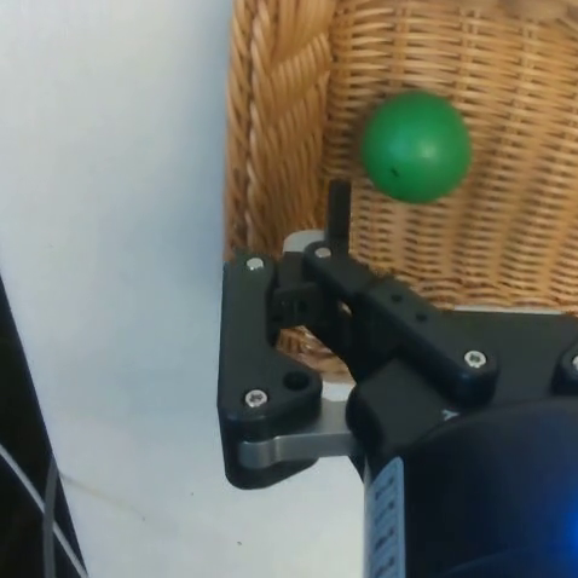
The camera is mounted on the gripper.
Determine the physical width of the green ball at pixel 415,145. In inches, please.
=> About 1.7in, judging by the image.
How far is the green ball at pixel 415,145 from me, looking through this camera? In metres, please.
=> Roughly 0.277m from the viewpoint.
